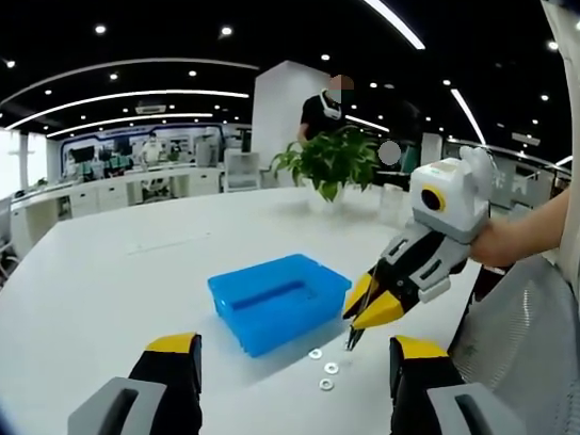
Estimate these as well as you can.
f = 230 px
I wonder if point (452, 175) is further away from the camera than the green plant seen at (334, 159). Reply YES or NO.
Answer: NO
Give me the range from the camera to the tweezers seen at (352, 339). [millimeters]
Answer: About 201 millimeters
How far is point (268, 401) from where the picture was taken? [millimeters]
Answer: About 165 millimeters
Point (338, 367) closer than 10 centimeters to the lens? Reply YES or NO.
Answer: NO
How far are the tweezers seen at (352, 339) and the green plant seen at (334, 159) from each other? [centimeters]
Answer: About 62.0 centimeters
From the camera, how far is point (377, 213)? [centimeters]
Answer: About 89.3 centimeters
